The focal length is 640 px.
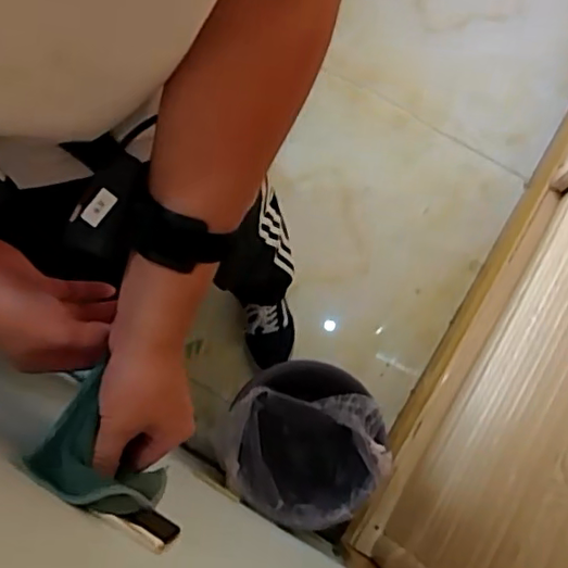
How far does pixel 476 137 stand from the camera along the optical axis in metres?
1.654

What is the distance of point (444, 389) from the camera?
1277mm

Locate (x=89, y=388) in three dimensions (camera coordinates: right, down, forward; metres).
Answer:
(-0.150, 0.080, 0.494)

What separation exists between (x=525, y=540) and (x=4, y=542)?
1.695ft

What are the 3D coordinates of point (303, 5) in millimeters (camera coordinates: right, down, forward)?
(12, -167, 387)

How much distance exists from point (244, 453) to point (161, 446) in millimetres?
590

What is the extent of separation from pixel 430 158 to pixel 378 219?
18.2 centimetres

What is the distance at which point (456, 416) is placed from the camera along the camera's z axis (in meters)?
1.184

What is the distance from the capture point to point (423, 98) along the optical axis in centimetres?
173.5

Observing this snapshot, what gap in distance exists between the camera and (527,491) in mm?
731

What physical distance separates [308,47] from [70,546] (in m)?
0.505

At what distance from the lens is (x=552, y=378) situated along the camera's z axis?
0.856 m

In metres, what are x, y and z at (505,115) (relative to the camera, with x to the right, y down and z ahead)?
(0.553, -0.420, 1.614)

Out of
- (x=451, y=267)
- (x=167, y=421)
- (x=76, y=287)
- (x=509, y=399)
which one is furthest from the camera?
(x=451, y=267)

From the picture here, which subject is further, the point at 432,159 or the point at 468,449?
the point at 432,159

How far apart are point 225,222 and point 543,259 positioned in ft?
3.139

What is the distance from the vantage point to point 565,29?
155.4 cm

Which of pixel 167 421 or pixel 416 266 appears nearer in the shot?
pixel 167 421

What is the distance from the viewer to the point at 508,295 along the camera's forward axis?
1.267m

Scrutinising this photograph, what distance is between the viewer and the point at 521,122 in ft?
5.203

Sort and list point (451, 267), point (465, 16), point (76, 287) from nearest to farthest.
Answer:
point (76, 287)
point (451, 267)
point (465, 16)

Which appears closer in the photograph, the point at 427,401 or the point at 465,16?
the point at 427,401

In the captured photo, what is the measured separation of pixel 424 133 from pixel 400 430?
67.2cm
